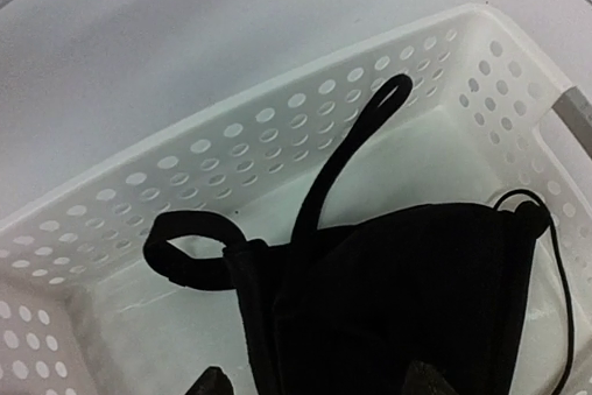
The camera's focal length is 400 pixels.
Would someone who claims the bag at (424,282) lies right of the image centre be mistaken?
No
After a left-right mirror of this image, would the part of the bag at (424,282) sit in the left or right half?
Left
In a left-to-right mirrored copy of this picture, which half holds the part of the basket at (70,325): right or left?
Right
